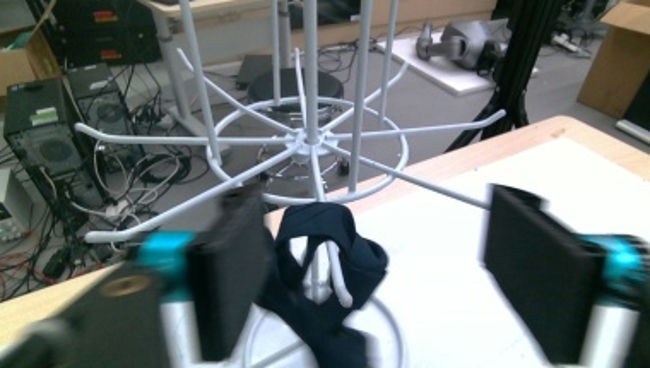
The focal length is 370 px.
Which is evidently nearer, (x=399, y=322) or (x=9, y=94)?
(x=399, y=322)

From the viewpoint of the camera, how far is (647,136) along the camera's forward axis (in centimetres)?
172.9

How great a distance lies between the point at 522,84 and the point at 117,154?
1.571 metres

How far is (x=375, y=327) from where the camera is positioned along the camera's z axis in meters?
0.329

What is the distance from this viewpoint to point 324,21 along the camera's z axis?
2.652 m

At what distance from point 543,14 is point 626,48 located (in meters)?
0.916

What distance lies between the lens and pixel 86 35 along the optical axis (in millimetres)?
2224

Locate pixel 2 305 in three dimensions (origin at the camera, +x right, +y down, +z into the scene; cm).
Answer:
(-31.9, 12.1, 37.7)

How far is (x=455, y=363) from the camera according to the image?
302 mm

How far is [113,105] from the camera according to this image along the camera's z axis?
1408mm

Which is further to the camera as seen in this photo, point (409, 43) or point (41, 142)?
point (409, 43)

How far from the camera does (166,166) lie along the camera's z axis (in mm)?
1586

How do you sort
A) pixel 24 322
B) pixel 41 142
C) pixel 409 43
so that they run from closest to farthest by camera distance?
pixel 24 322 → pixel 41 142 → pixel 409 43

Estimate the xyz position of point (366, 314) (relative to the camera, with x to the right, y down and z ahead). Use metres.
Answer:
(0.039, 0.120, 0.339)

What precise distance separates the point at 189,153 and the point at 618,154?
4.997 ft

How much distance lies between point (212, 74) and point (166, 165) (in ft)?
3.059

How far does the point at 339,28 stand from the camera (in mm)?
2668
